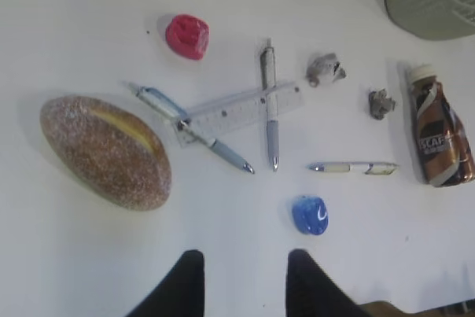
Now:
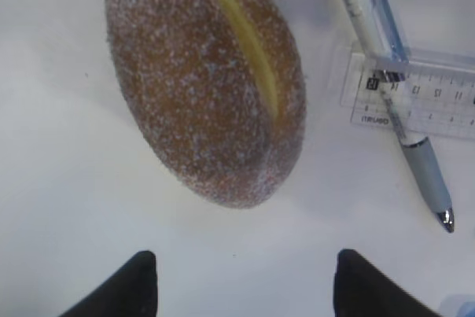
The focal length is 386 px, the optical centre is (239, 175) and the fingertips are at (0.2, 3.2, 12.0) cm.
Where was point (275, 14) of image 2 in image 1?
[130, 114]
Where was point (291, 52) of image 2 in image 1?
[144, 123]
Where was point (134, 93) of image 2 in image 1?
[93, 166]
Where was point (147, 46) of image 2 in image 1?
[90, 145]
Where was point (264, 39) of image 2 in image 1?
[132, 124]
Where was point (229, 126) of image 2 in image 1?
[138, 160]
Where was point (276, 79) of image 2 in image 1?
[144, 136]
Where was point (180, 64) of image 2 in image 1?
[107, 145]
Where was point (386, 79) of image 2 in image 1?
[184, 124]
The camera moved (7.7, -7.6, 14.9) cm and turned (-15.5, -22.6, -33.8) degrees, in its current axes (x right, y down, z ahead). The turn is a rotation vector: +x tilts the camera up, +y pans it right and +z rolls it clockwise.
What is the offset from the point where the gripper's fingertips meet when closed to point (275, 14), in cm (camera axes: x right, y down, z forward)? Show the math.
In image 1: (130, 114)
Lens distortion: small
With the camera's turn undone = (130, 114) rotated by (15.5, 22.6, 33.8) degrees = (364, -5)
Shift in x = 364 − 275 = 89 px
Pixels from centre = 364 − 239 = 125 px
Depth = (focal length × move right − pixels from centre × move ahead) ÷ shift = (386 × 7.7 − 125 × 14.9) ÷ 89 = (2972.2 − 1862.5) ÷ 89 = 1109.7 ÷ 89 = 12.5 cm
Right of the camera = (x − centre x) × depth ÷ focal length = (275 − 239) × 12.5 ÷ 386 = 1.2 cm
Down from the camera = (y − centre y) × depth ÷ focal length = (14 − 175) × 12.5 ÷ 386 = -5.2 cm
From the fingertips = (right, down, depth) − fingertips = (1.2, -5.2, 12.5) − (0.2, 3.2, 12.0) = (1.0, -8.4, 0.5) cm
Between the fingers? no
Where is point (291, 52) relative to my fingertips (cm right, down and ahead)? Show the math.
In image 1: (144, 123)
Lens distortion: small
With the camera's turn undone = (144, 123) rotated by (15.5, 22.6, 33.8) degrees = (371, 12)
Shift in x = 371 − 291 = 80 px
Pixels from centre = 371 − 239 = 132 px
Depth = (focal length × move right − pixels from centre × move ahead) ÷ shift = (386 × 7.7 − 132 × 14.9) ÷ 80 = (2972.2 − 1966.8) ÷ 80 = 1005.4 ÷ 80 = 12.6 cm
Right of the camera = (x − centre x) × depth ÷ focal length = (291 − 239) × 12.6 ÷ 386 = 1.7 cm
Down from the camera = (y − centre y) × depth ÷ focal length = (52 − 175) × 12.6 ÷ 386 = -4.0 cm
From the fingertips = (right, down, depth) − fingertips = (1.7, -4.0, 12.6) − (0.2, 3.2, 12.0) = (1.5, -7.2, 0.6) cm
Between the fingers? no
